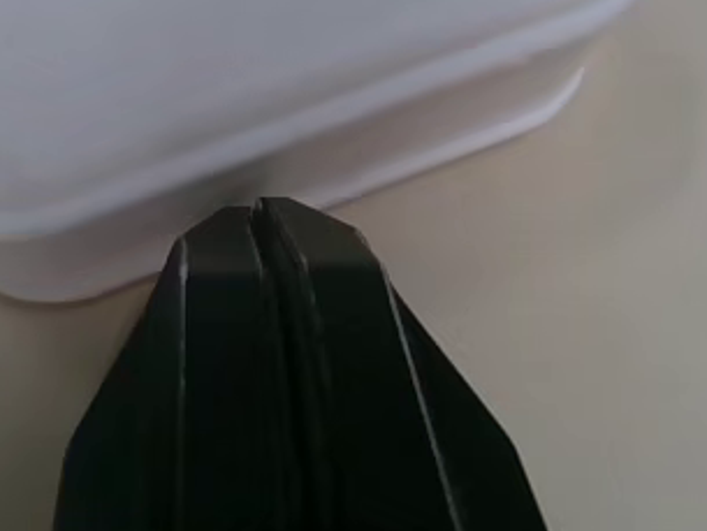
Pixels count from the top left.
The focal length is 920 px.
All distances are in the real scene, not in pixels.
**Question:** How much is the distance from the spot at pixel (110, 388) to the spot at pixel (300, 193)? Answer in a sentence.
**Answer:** Measured point to point, the spot at pixel (110, 388) and the spot at pixel (300, 193) are 4.0 centimetres apart.

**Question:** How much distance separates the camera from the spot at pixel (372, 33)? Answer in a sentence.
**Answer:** By my estimate, the spot at pixel (372, 33) is 8.9 centimetres from the camera.

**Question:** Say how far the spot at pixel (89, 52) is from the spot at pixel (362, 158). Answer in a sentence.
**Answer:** The spot at pixel (89, 52) and the spot at pixel (362, 158) sit about 3.2 centimetres from each other.

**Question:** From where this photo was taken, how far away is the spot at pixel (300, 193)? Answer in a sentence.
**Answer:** The distance between the lens and the spot at pixel (300, 193) is 10.1 centimetres.

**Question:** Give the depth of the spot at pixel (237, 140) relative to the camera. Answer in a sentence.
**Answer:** In this image, the depth of the spot at pixel (237, 140) is roughly 8.4 centimetres.

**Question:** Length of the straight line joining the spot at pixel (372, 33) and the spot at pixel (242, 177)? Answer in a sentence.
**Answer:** Measured in 3D, the distance from the spot at pixel (372, 33) to the spot at pixel (242, 177) is 1.9 centimetres.

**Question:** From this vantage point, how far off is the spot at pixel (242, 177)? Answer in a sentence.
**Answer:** Measured from the camera, the spot at pixel (242, 177) is 8.8 centimetres away.

